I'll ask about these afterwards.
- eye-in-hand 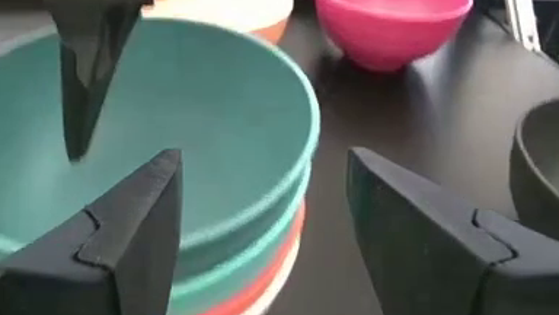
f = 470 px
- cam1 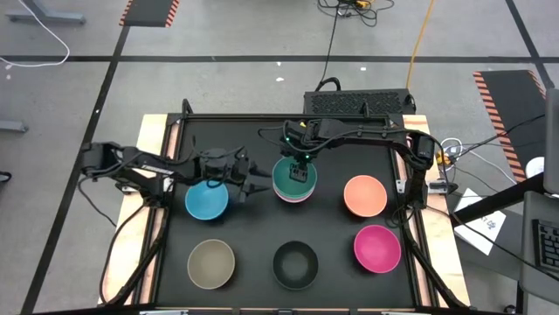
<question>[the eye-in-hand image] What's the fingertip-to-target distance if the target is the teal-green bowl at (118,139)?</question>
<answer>About 154 mm</answer>
